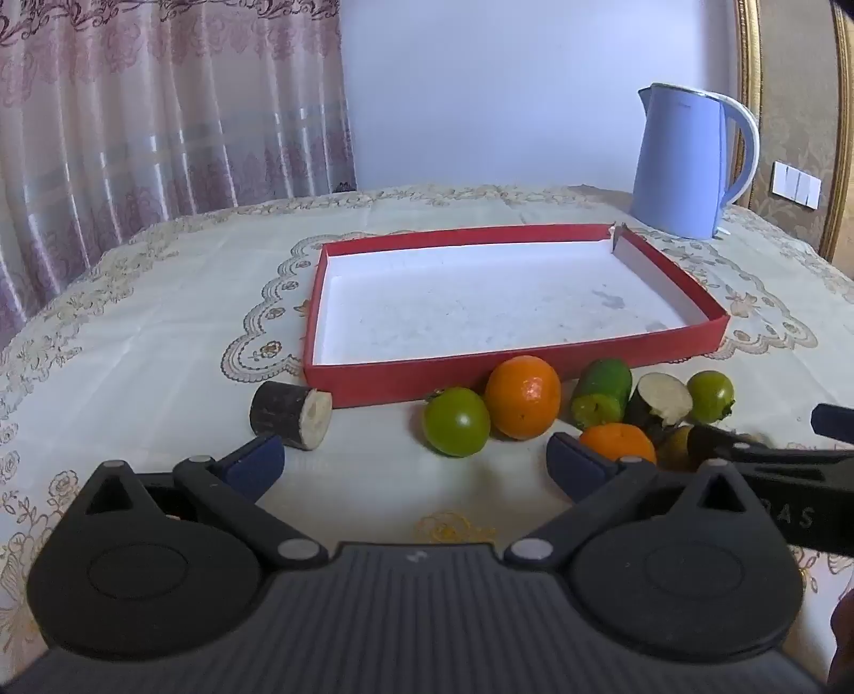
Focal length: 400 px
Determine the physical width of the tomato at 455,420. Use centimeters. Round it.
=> Roughly 3 cm.
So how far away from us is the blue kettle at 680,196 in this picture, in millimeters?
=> Maybe 454 mm.
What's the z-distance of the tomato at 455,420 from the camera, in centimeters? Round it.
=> The depth is 19 cm.
